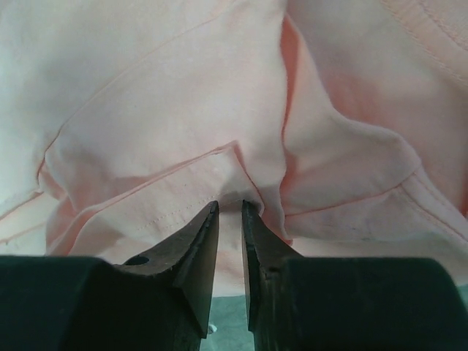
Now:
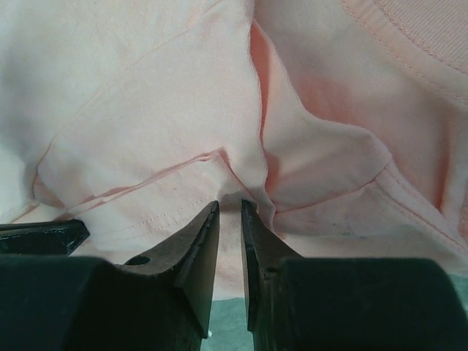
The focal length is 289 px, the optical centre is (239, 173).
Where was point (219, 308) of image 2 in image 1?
[225, 304]
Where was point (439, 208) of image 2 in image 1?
[466, 215]
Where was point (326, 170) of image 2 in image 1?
[351, 170]
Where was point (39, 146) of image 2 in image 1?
[49, 133]
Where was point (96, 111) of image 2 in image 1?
[111, 99]
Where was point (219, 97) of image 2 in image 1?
[240, 90]
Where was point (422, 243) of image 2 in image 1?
[447, 251]
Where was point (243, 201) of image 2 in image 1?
moved
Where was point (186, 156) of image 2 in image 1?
[202, 149]
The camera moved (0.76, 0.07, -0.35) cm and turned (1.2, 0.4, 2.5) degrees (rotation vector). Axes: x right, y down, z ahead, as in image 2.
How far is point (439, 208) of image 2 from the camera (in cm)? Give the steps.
Same point in image 1: (466, 215)
Lens distortion: small
Without the rotation = (466, 215) rotated by (-1.2, -0.4, -2.5) degrees = (465, 211)
Parallax in x = 465 - 439 = 26 px
Pixels from centre = 465 - 239 = 226 px
Depth = (focal length · move right - pixels from centre · move ahead) / parallax = (289 · 0.76 - 226 · (-0.35)) / 26 = (219.64 - (-79.1)) / 26 = 298.74 / 26 = 11.5 cm
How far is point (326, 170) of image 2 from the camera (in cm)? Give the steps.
Same point in image 1: (351, 170)
Lens distortion: small
Without the rotation = (351, 170) rotated by (-1.2, -0.4, -2.5) degrees = (349, 171)
Parallax in x = 349 - 326 = 23 px
Pixels from centre = 349 - 239 = 110 px
Depth = (focal length · move right - pixels from centre · move ahead) / parallax = (289 · 0.76 - 110 · (-0.35)) / 23 = (219.64 - (-38.5)) / 23 = 258.14 / 23 = 11.2 cm
